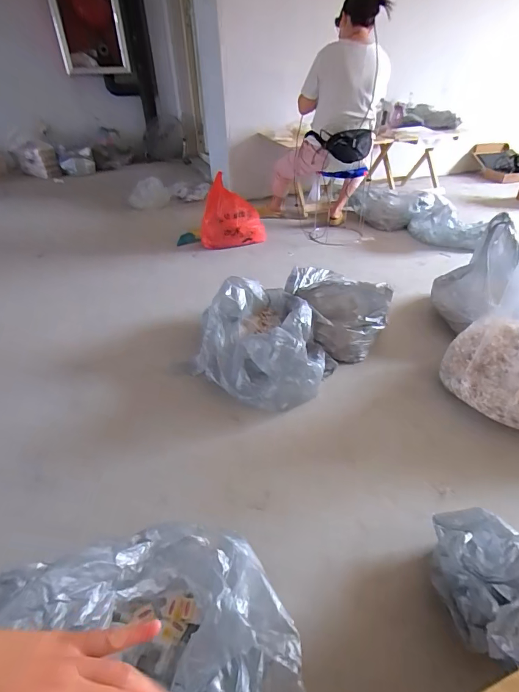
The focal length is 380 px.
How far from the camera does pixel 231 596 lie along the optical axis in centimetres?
68.6

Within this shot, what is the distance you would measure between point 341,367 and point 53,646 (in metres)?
1.228

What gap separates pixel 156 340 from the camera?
1649 millimetres

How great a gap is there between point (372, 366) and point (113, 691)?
1.270 meters

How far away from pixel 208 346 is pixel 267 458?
47.6 centimetres

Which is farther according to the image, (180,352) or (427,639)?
(180,352)

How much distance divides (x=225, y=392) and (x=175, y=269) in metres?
1.072

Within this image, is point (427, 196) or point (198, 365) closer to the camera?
point (198, 365)

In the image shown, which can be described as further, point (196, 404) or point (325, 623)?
point (196, 404)

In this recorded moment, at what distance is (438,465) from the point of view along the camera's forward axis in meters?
1.057

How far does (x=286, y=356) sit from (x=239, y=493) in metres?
0.424

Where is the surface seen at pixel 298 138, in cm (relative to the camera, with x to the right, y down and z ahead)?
(25.1, -132.6, 240.8)

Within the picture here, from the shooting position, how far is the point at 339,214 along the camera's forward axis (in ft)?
8.462

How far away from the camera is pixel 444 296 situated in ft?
5.005

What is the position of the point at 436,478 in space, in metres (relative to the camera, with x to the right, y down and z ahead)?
(0.479, 0.358, 1.022)

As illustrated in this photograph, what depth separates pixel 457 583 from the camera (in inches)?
28.92

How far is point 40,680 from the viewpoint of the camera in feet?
0.757

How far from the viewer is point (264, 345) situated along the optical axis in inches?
47.08

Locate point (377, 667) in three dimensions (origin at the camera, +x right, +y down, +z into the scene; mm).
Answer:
(227, 619, 726)

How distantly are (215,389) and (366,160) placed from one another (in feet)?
5.188

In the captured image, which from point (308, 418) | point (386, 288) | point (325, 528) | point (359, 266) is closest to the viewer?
point (325, 528)

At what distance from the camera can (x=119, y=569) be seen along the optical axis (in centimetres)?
65.8

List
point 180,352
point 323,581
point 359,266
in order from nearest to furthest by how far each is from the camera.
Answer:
point 323,581, point 180,352, point 359,266
